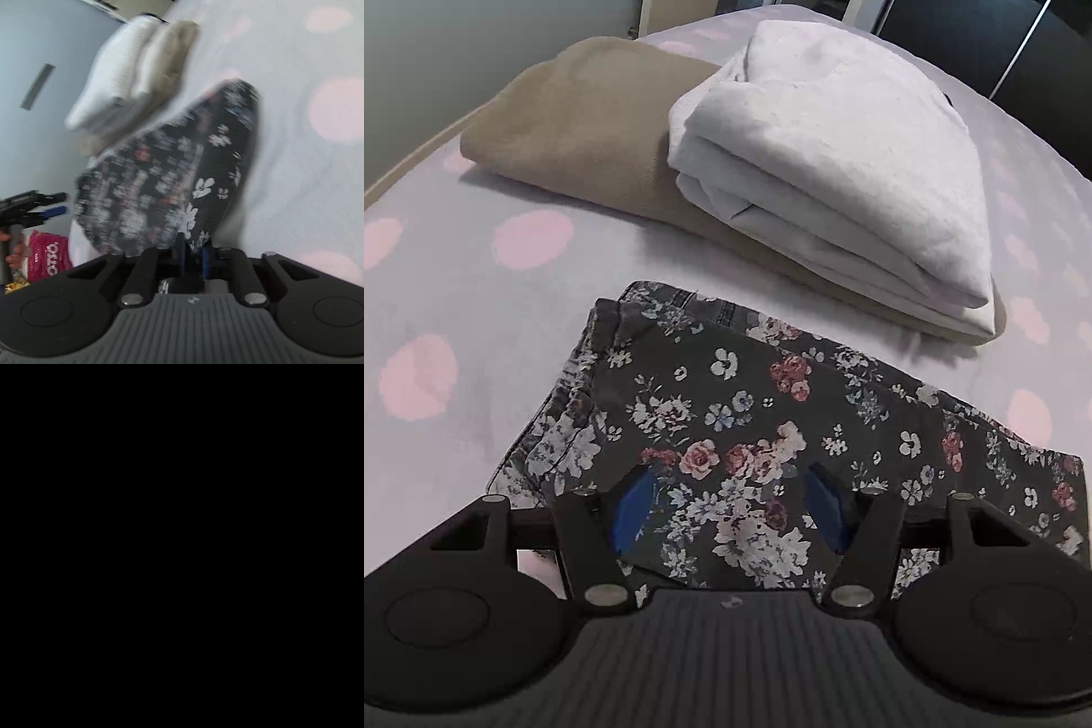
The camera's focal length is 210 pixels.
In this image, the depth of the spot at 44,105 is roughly one hundred thirty-one centimetres.
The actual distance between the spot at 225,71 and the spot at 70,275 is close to thirty-one centimetres.
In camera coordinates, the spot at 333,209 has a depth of twelve centimetres.
